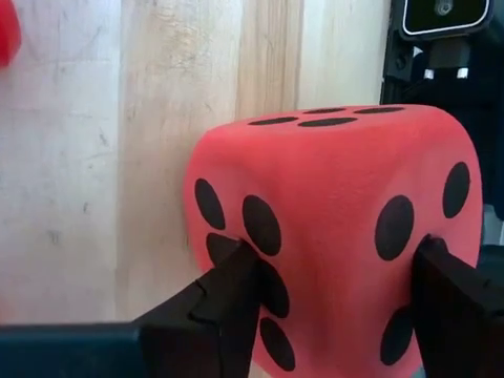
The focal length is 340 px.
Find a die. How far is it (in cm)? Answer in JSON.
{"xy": [330, 185], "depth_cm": 6.9}
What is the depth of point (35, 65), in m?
0.087
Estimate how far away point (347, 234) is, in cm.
6.9
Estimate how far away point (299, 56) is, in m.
0.141
